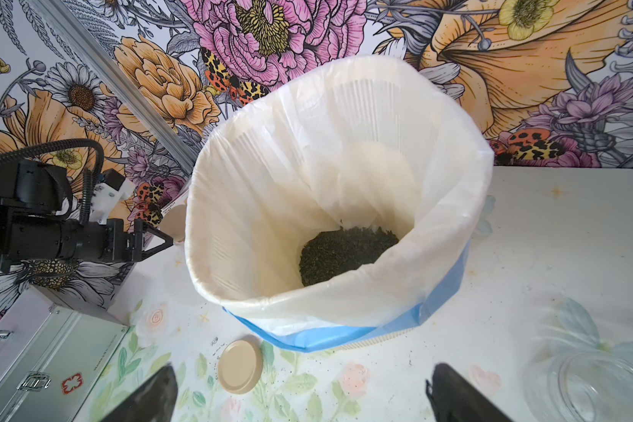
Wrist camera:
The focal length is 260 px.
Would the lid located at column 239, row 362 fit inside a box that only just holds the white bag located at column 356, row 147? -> Yes
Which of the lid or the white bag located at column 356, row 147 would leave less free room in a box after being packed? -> The white bag
